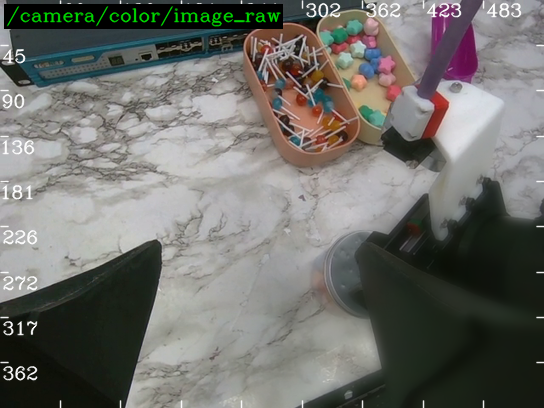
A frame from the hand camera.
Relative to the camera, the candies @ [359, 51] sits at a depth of 46.6 cm.
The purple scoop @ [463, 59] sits 47.2 cm from the camera.
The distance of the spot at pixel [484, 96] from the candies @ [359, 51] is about 34.2 cm.
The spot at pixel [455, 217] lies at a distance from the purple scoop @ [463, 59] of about 39.6 cm.
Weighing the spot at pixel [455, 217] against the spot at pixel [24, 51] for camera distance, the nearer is the spot at pixel [455, 217].
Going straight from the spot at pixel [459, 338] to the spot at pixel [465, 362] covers 0.5 cm.
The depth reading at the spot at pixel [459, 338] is 6.9 cm.
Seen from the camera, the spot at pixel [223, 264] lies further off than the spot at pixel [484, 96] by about 20.2 cm.
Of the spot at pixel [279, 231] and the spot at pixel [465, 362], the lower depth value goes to the spot at pixel [465, 362].
